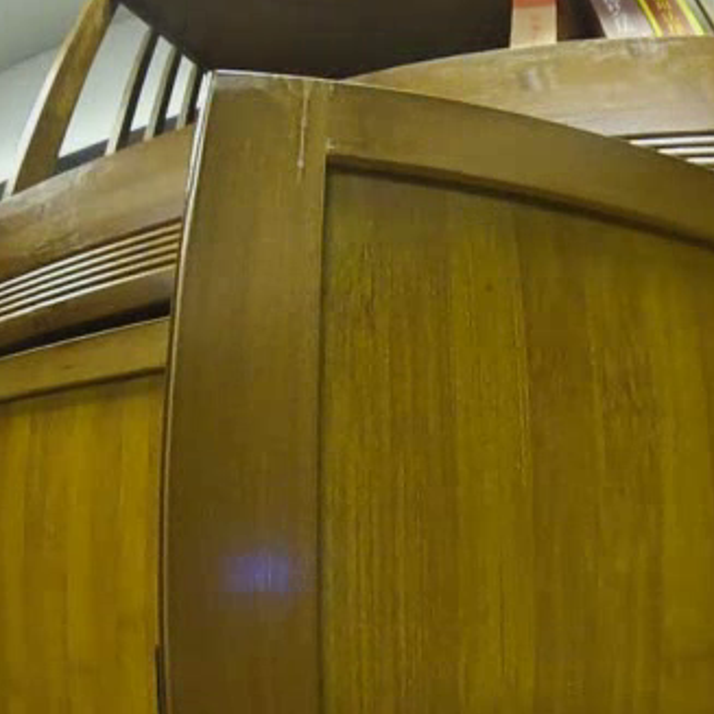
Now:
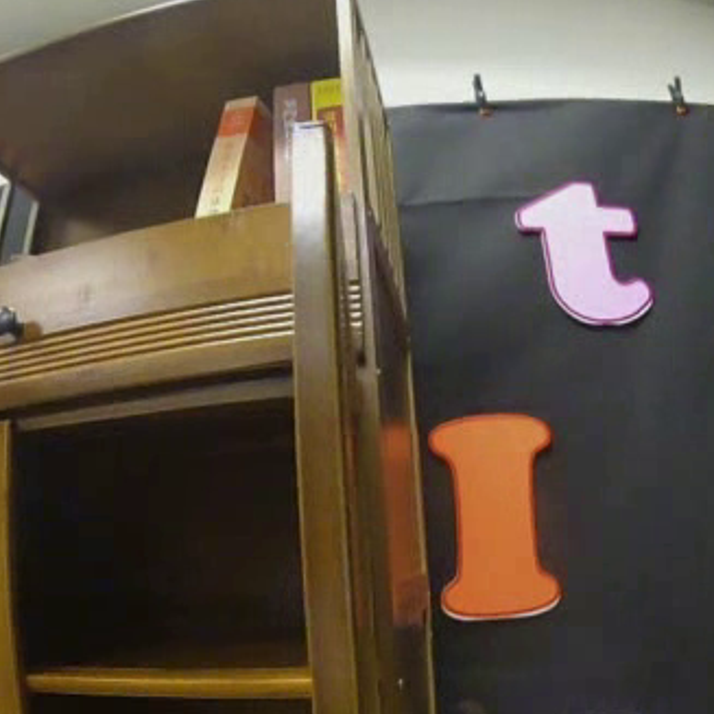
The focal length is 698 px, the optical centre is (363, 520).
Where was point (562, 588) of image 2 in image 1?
out of view
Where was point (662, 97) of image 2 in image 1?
out of view
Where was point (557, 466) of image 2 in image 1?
out of view
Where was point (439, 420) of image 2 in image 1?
out of view
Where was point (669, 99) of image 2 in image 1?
out of view
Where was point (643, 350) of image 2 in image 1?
out of view
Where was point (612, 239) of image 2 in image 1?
out of view
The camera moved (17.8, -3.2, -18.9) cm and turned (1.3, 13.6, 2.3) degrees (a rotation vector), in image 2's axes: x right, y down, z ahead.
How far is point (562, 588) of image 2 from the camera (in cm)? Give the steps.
Match in image 1: out of view, so can't triangulate
Estimated depth ~ 96.7 cm
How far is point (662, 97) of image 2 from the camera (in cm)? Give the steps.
Match in image 1: out of view, so can't triangulate
Estimated depth ~ 104.8 cm
